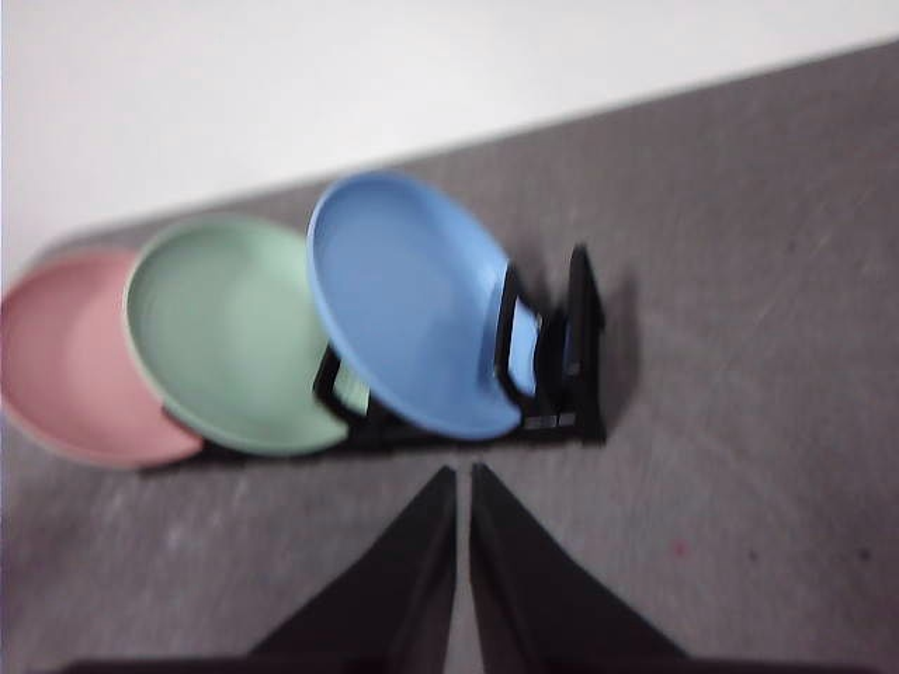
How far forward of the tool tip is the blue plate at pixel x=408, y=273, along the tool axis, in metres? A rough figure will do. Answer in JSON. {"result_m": 0.32}
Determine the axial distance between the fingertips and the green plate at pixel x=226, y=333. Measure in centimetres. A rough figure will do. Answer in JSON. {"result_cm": 34}
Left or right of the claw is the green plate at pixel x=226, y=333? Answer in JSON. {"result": "left"}
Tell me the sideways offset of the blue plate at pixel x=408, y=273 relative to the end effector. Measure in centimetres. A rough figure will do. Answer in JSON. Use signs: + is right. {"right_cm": -4}
